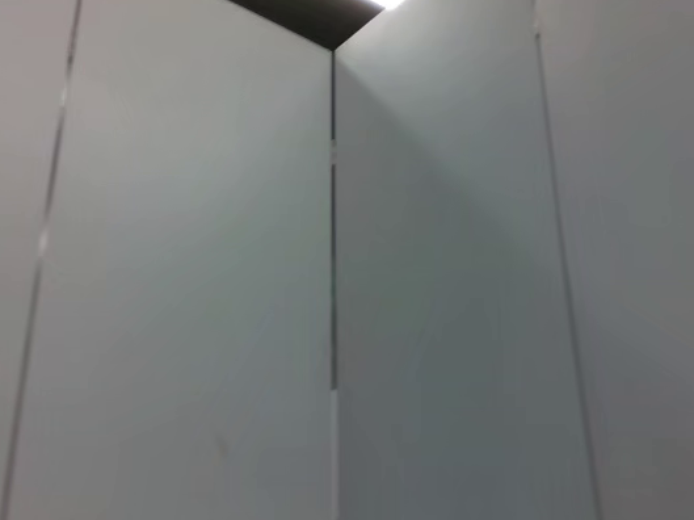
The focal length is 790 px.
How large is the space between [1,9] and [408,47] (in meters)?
0.518

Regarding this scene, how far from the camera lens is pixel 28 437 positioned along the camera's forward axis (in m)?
0.806

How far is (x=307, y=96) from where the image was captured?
4.008 ft

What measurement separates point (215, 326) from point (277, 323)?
0.092m

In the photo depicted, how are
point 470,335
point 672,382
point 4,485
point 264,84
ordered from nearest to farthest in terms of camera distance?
1. point 672,382
2. point 4,485
3. point 470,335
4. point 264,84

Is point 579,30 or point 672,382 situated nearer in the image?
point 672,382

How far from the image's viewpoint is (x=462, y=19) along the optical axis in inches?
41.17

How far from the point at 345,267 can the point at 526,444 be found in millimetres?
412

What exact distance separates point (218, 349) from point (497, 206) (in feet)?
1.235

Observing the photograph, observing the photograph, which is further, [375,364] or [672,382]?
[375,364]

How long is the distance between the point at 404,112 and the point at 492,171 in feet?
0.714

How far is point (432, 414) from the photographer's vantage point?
0.898 m

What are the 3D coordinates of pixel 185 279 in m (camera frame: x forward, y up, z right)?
(0.977, -0.023, -0.197)

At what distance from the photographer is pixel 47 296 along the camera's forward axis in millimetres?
864

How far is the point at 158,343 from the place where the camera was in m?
0.925

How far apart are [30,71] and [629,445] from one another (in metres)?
0.756

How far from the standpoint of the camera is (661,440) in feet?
2.220

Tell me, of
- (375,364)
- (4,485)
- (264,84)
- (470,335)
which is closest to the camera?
(4,485)

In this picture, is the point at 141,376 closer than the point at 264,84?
Yes

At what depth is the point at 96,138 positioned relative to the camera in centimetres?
96.0

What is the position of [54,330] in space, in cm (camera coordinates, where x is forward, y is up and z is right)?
(85.7, -7.5, -31.1)

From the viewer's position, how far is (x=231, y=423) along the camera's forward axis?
0.946 meters

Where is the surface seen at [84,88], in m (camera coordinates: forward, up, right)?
(0.971, 0.205, -0.313)
